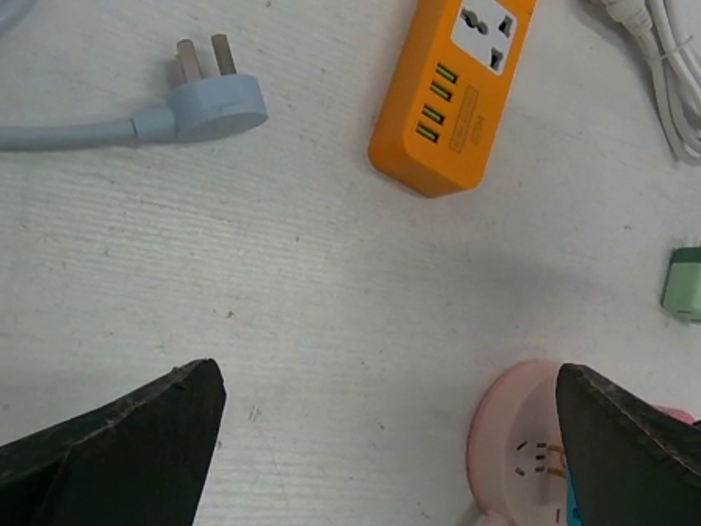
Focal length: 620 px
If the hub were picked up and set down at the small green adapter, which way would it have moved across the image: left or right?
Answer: right
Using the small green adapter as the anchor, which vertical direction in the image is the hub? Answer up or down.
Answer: down
